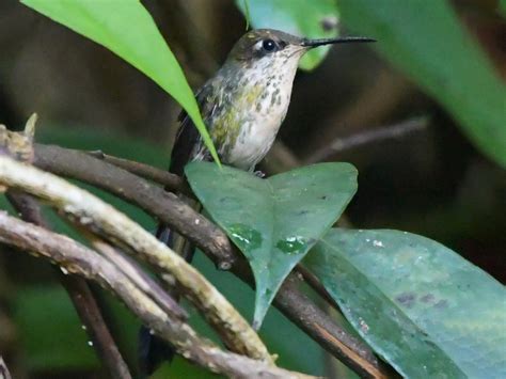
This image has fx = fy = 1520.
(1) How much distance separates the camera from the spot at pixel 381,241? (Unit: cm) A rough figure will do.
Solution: It's about 36 cm away.
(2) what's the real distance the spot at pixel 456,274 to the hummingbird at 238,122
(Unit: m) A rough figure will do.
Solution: Estimated: 0.14 m.
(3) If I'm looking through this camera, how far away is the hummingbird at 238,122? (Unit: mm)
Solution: Its depth is about 468 mm.
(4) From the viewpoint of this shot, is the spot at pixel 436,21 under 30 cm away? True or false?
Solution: False
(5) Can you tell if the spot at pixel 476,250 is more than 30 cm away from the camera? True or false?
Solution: True
